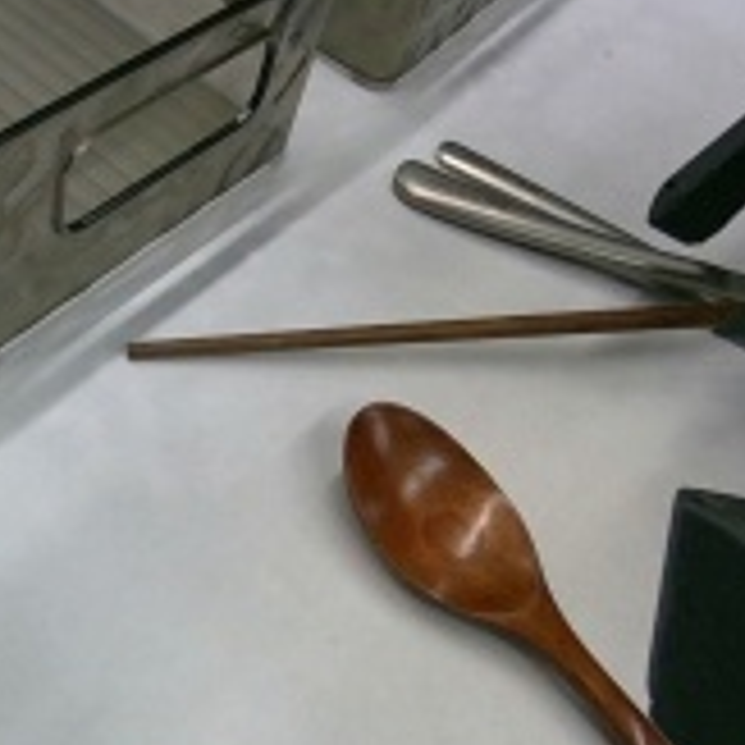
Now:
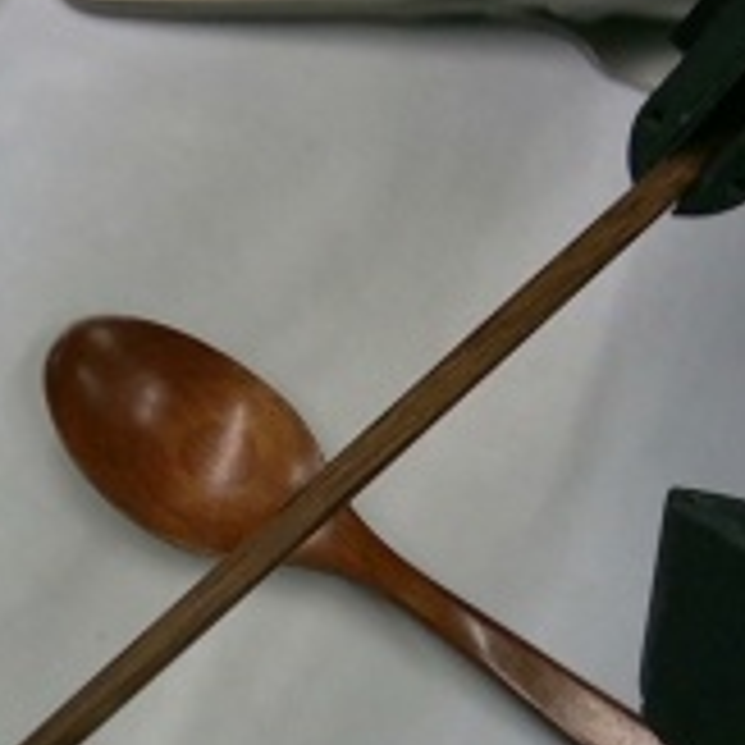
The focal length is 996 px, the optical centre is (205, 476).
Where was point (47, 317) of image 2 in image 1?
[344, 397]
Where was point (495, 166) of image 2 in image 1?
[695, 405]
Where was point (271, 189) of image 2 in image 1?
[523, 367]
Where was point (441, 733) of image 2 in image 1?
out of view
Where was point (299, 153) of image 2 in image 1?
[548, 348]
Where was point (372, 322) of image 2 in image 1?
[583, 483]
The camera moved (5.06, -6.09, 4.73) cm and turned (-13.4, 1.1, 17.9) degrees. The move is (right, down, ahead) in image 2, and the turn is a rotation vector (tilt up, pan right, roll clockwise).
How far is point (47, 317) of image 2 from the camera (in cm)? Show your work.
In image 1: (344, 397)
Lens distortion: small
Corrected for the turn = (344, 397) rotated by (13.4, -1.1, -17.9) degrees = (262, 119)
Disparity in x = 262 - 47 = 215 px
Pixels from centre = 262 - 205 = 57 px
Depth = (focal length · move right - pixels from centre · move ahead) / disparity = (996 · 5.06 - 57 · 4.73) / 215 = (5039.76 - 269.61) / 215 = 4770.15 / 215 = 22.2 cm
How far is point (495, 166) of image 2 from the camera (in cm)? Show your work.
In image 1: (695, 405)
Lens distortion: small
Corrected for the turn = (695, 405) rotated by (13.4, -1.1, -17.9) degrees = (617, 12)
Disparity in y = 12 - 166 = -154 px
Pixels from centre = 12 - 476 = -464 px
Depth = (focal length · move down - pixels from centre · move ahead) / disparity = (996 · (-6.09) - (-464) · 4.73) / (-154) = (-6065.64 - (-2194.72)) / (-154) = -3870.92 / (-154) = 25.1 cm
